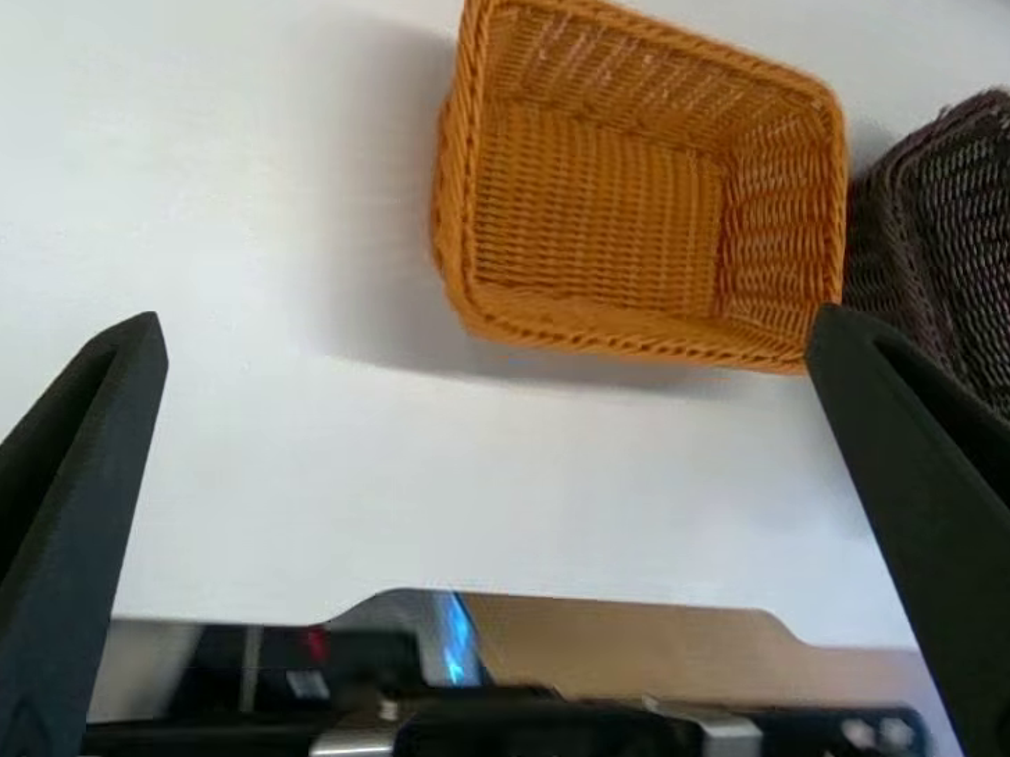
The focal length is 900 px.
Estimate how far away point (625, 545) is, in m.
0.621
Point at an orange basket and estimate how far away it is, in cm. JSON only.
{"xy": [638, 188], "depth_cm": 62.1}
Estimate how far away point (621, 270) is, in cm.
61.5
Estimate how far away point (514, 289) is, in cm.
57.0
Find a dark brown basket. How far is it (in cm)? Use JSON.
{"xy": [959, 264], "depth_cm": 72.0}
